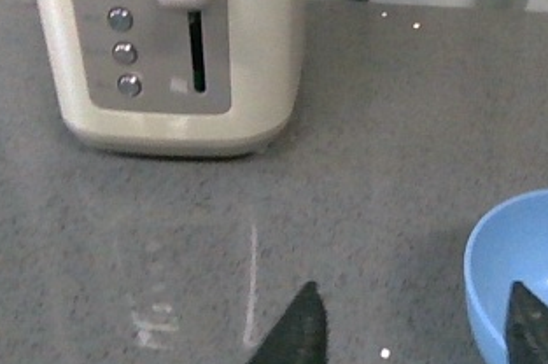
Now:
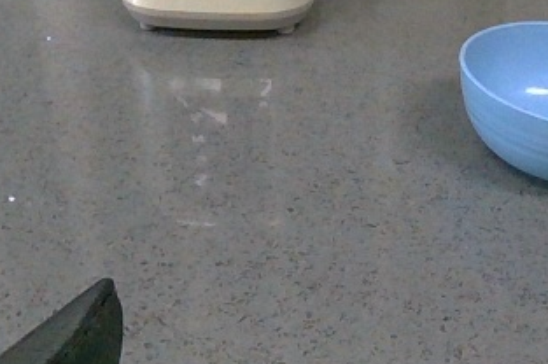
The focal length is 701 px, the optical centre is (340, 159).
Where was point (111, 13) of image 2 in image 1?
[52, 116]
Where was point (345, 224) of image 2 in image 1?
out of view
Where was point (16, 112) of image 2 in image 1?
out of view
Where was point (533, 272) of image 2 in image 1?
out of view
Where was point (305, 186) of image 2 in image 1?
out of view
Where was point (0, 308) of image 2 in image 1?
out of view
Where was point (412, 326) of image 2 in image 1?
out of view
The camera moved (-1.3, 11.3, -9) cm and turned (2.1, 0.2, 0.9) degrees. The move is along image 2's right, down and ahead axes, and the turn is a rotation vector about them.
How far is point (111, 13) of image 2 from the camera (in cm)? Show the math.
In image 1: (52, 116)
Lens distortion: small
Corrected for the turn = (52, 116) rotated by (-2.1, -0.2, -0.9) degrees = (49, 146)
Shift in y = 146 − 13 = 133 px
Pixels from centre = 146 − 159 = -13 px
Depth = (focal length × move down − pixels from centre × move ahead) ÷ shift = (701 × 11.3 − (-13) × (-9)) ÷ 133 = (7921.3 − 117) ÷ 133 = 7804.3 ÷ 133 = 58.7 cm
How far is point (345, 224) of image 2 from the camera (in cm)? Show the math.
In image 1: out of view, so can't triangulate
Depth ≈ 35.3 cm
